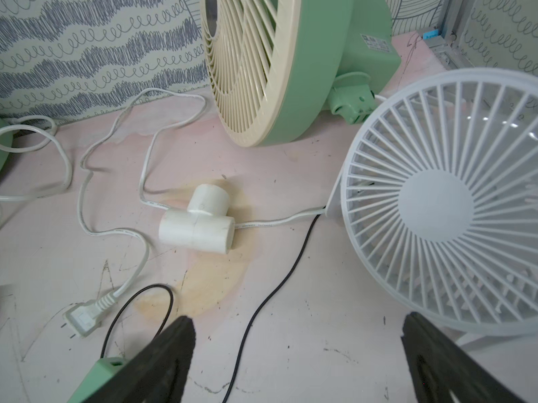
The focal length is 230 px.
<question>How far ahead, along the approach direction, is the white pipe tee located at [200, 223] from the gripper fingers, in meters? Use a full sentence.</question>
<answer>The white pipe tee located at [200, 223] lies ahead of the gripper tips, along the gripper axis, by 0.107 m.</answer>
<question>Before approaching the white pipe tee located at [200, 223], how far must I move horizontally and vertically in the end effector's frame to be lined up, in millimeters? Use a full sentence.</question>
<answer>The gripper should go 86 mm to the left and 20 mm down.</answer>
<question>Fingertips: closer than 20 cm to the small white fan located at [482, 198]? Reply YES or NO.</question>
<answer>YES</answer>
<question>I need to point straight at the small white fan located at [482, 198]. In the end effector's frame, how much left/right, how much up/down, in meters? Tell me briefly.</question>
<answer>You'd move 0.086 m to the right and 0.041 m up.</answer>
